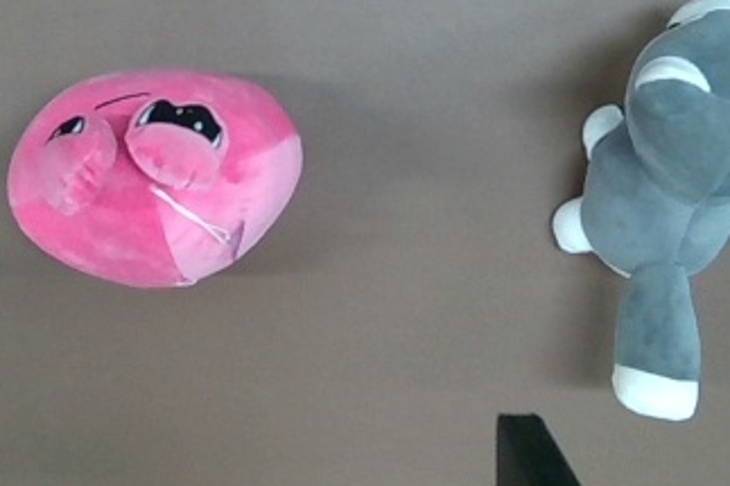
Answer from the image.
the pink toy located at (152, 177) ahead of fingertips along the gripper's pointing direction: 32cm
